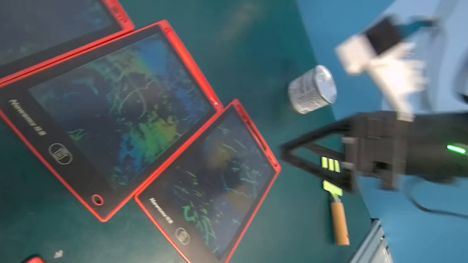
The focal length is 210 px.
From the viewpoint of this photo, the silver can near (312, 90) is 392 millimeters away.
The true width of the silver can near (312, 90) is 90 millimeters.
